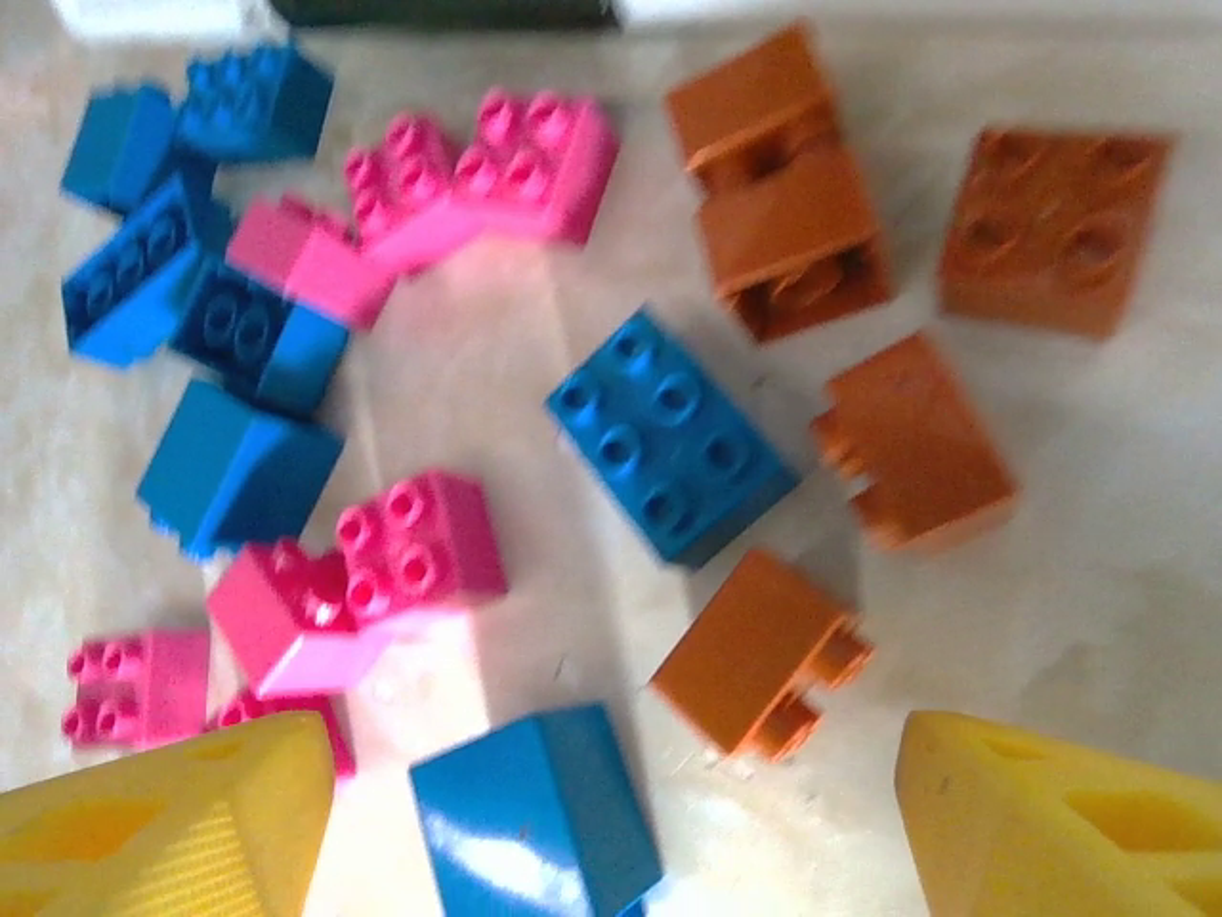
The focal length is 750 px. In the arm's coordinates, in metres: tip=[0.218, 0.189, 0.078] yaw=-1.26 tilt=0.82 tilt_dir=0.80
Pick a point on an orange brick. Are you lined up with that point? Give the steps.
Orange brick: at (770, 639)
Where the gripper would land if lowered vertically: (713, 726)
Gap right in the picture ≈ 0.011 m
Gap up in the picture ≈ 0.014 m
Picture right, in the arm's axes = (cos(yaw), sin(yaw)) = (cos(-1.26), sin(-1.26)) = (0.306, -0.952)
Picture up, in the arm's axes = (-sin(yaw), cos(yaw)) = (0.952, 0.306)
Move = gap right × picture right + gap up × picture up = 0.011 × (0.306, -0.952) + 0.014 × (0.952, 0.306) = (0.017, -0.006) m
Target = tip + move = (0.218, 0.189) + (0.017, -0.006) = (0.235, 0.183) m
Distance to move = √(0.017² + (-0.006)²) = 0.018 m
Lined up (within 0.02 m)? 0.018 < 0.02, so yes
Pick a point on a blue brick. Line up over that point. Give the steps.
Blue brick: at (676, 453)
Where the gripper would land if lowered vertically: (713, 726)
Gap right in the picture ≈ -0.009 m
Gap up in the picture ≈ 0.051 m
Picture right, in the arm's axes = (cos(yaw), sin(yaw)) = (cos(-1.26), sin(-1.26)) = (0.306, -0.952)
Picture up, in the arm's axes = (-sin(yaw), cos(yaw)) = (0.952, 0.306)
Move = gap right × picture right + gap up × picture up = -0.009 × (0.306, -0.952) + 0.051 × (0.952, 0.306) = (0.046, 0.024) m
Target = tip + move = (0.218, 0.189) + (0.046, 0.024) = (0.264, 0.213) m
Distance to move = √(0.046² + 0.024²) = 0.052 m
Lined up already (within 0.02 m)? 0.052 ≥ 0.02, so no
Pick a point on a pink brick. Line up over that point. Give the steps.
Pink brick: at (142, 682)
Where the gripper would land if lowered vertically: (713, 726)
Gap right in the picture ≈ -0.169 m
Gap up in the picture ≈ 0.004 m
Picture right, in the arm's axes = (cos(yaw), sin(yaw)) = (cos(-1.26), sin(-1.26)) = (0.306, -0.952)
Picture up, in the arm's axes = (-sin(yaw), cos(yaw)) = (0.952, 0.306)
Move = gap right × picture right + gap up × picture up = -0.169 × (0.306, -0.952) + 0.004 × (0.952, 0.306) = (-0.048, 0.162) m
Target = tip + move = (0.218, 0.189) + (-0.048, 0.162) = (0.170, 0.351) m
Distance to move = √((-0.048)² + 0.162²) = 0.169 m
Lined up already (within 0.02 m)? 0.169 ≥ 0.02, so no
